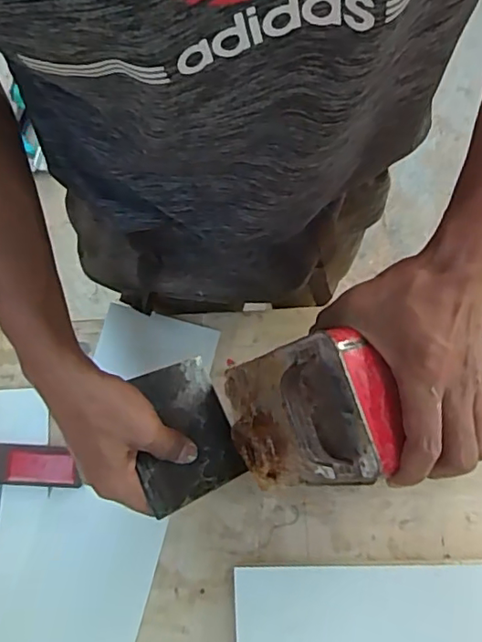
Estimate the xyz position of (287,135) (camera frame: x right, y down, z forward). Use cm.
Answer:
(2.5, -10.1, 30.1)

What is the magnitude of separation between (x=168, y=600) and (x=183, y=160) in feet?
1.512

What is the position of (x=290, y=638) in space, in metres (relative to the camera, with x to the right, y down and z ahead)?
(0.048, 0.312, 0.566)

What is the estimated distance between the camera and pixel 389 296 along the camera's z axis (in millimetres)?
375

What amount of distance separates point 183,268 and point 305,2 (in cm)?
29.8

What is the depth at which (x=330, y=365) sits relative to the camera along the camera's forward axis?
1.264ft

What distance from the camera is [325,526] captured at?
0.604m

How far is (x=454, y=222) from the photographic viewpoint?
1.209 feet

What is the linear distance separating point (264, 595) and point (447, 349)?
0.348 m

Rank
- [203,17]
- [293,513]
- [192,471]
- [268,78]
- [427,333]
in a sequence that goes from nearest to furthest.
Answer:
[203,17]
[268,78]
[427,333]
[192,471]
[293,513]

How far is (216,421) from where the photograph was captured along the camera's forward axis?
1.593 ft

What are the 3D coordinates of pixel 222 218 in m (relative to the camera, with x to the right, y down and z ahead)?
(-0.013, -0.071, 0.381)

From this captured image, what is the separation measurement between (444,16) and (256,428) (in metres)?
0.312

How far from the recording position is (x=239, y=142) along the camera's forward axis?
30.8 cm

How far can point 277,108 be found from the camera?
0.931ft

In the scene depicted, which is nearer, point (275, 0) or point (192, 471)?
point (275, 0)

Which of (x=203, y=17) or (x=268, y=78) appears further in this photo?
(x=268, y=78)

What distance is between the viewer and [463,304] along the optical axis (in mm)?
369

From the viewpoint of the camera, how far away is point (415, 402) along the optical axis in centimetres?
35.8

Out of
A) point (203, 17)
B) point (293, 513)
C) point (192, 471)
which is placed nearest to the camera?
point (203, 17)

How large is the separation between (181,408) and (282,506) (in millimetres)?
207

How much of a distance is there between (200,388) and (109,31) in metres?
0.328

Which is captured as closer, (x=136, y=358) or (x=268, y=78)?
(x=268, y=78)
